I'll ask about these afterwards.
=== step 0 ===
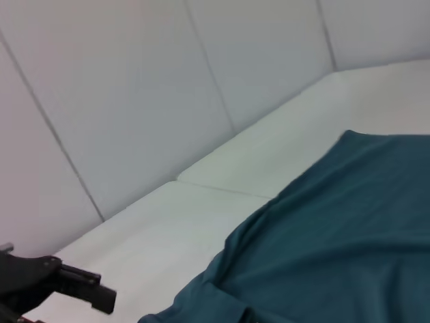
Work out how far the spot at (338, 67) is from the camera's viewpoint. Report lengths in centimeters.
121.3 cm
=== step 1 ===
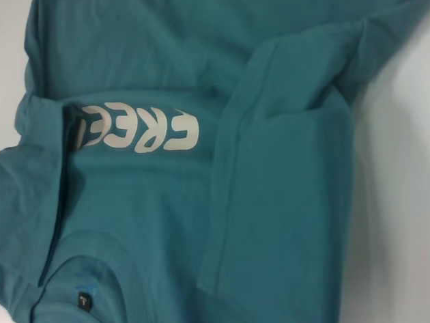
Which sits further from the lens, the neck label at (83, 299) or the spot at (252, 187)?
the neck label at (83, 299)
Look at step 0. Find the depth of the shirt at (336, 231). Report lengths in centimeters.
50.5 cm
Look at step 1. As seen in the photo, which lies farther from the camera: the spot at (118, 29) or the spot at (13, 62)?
the spot at (13, 62)
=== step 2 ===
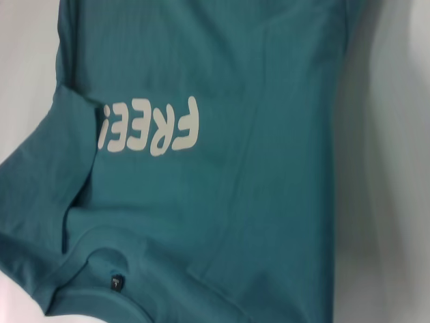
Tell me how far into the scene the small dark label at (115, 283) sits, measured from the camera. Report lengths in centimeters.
37.9 cm
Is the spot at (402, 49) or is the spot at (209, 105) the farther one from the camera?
the spot at (209, 105)
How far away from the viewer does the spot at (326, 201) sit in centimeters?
26.5 cm
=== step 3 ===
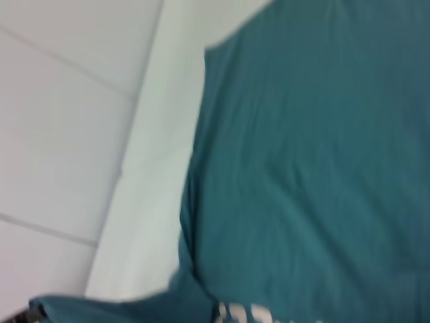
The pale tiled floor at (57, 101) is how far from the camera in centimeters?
100.4 cm
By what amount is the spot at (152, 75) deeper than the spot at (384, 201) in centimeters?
73.5 cm
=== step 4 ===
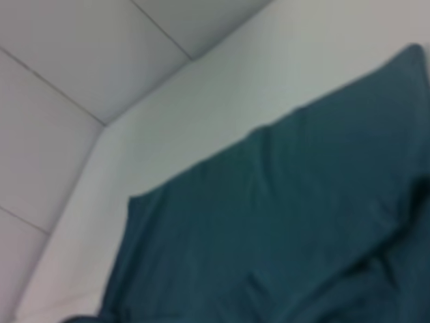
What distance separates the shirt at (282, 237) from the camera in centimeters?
44.0 cm
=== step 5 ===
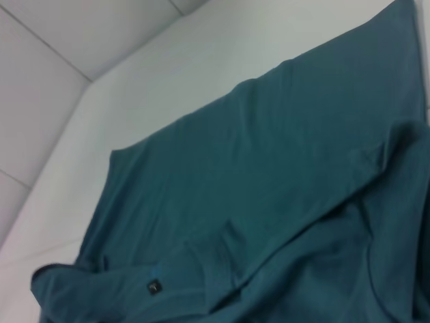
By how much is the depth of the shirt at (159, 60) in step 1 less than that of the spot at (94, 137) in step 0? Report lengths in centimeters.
48.3 cm
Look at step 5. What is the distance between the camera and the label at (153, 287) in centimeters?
46.1 cm
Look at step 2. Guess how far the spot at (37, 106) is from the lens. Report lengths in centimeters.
67.5 cm
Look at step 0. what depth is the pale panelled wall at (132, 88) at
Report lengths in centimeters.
90.5 cm
